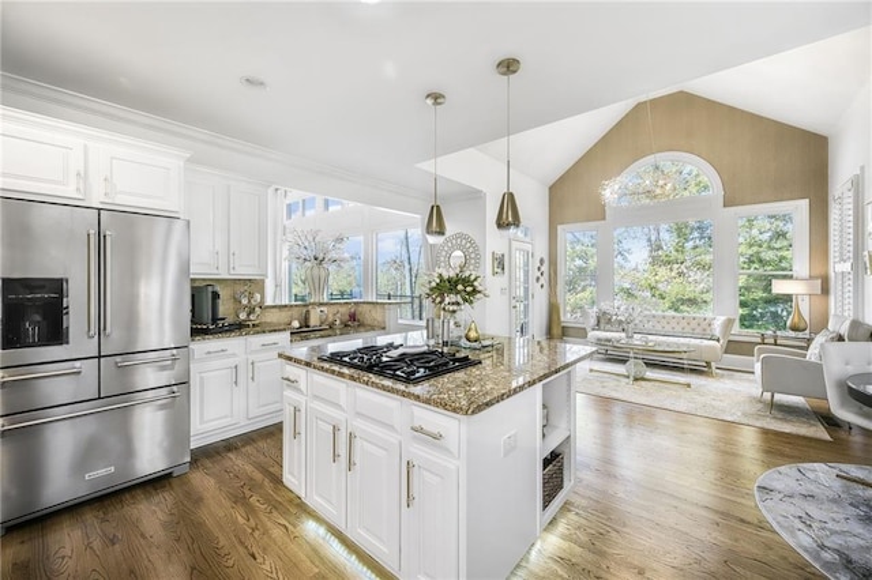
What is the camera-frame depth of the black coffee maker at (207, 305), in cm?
346.5
